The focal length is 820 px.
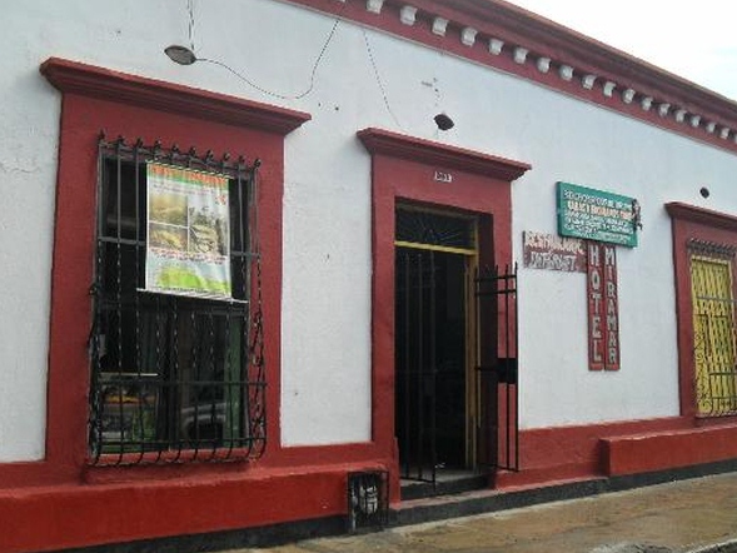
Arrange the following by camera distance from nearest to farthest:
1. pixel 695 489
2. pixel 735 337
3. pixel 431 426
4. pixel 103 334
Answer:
pixel 103 334, pixel 431 426, pixel 695 489, pixel 735 337

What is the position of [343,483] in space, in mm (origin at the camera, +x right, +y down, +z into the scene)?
(-188, 1557, 6160)

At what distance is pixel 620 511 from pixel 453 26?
4.68m

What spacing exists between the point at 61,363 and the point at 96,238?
82 cm

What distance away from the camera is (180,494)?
534 cm

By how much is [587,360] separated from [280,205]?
397 cm

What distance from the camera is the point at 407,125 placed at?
23.4 feet

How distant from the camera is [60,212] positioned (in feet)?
17.0

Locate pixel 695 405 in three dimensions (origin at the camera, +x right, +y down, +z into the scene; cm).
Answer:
(387, 154, 971)

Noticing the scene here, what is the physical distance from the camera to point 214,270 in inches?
223

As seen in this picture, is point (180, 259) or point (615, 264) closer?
point (180, 259)

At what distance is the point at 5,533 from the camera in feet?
15.4

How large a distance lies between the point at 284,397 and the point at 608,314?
13.8 ft

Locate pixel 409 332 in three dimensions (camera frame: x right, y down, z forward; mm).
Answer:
(396, 534, 7858)

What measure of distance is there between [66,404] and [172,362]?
0.75m

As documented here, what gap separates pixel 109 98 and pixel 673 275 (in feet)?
22.7

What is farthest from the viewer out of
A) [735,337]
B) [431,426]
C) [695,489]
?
[735,337]

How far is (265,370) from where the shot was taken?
19.5ft

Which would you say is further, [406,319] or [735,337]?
[735,337]

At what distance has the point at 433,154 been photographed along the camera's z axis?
714 centimetres

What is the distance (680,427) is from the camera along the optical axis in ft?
31.1

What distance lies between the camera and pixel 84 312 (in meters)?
5.20
